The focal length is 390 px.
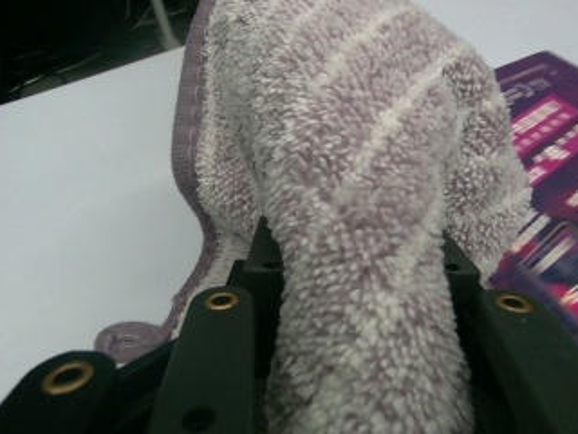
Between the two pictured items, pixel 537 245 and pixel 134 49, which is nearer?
pixel 537 245

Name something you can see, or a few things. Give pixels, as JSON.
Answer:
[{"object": "towel", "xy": [356, 181]}]

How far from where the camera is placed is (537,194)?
0.661ft

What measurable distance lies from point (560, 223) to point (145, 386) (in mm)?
203

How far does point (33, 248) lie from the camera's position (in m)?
0.221

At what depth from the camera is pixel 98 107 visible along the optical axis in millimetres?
302

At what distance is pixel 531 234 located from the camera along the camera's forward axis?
0.186 metres

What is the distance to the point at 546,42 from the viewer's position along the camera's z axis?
0.303 metres

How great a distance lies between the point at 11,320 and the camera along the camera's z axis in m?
0.194

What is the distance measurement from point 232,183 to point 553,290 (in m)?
0.151

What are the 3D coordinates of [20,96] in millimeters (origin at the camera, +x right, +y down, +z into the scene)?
(-1021, -458, 1528)

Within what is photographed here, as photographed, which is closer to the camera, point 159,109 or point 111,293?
point 111,293

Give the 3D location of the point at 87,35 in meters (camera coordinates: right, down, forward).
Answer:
(-0.742, -0.670, 1.470)

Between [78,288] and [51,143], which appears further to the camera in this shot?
[51,143]

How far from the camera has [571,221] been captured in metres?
0.189

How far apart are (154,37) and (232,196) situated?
183.8 cm

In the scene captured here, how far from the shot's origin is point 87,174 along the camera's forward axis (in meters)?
0.256

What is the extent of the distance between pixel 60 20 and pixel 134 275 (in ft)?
5.197
